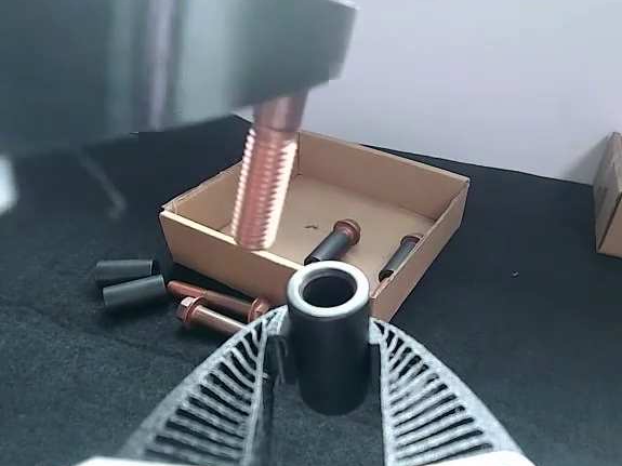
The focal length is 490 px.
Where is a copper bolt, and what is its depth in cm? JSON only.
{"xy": [193, 313], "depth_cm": 28.7}
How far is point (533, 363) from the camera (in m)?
0.28
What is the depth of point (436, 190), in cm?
37.7
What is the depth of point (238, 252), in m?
0.29
